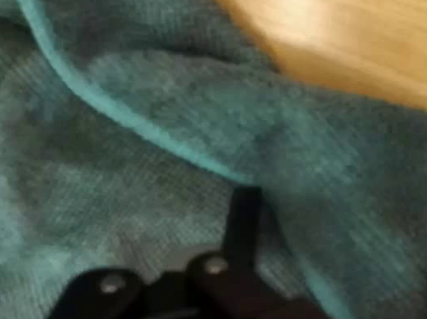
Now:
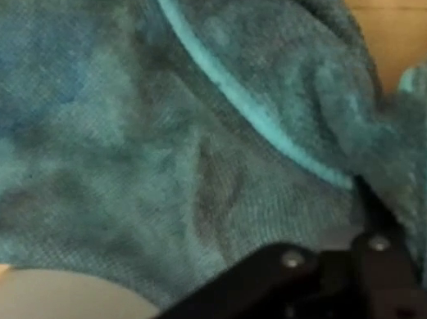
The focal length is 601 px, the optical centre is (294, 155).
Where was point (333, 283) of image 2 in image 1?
on the gripper
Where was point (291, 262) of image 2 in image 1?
on the gripper
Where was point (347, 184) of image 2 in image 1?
moved
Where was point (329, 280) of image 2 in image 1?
on the gripper
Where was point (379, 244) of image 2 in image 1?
on the gripper
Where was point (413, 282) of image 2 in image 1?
on the gripper
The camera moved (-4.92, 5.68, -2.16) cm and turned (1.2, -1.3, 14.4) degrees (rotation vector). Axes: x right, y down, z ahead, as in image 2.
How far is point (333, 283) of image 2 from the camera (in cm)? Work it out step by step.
In image 1: it moves with the camera, so can't triangulate
Depth by eye: about 12.0 cm
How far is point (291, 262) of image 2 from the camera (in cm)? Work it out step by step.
In image 1: it moves with the camera, so can't triangulate
Depth by eye: about 11.6 cm
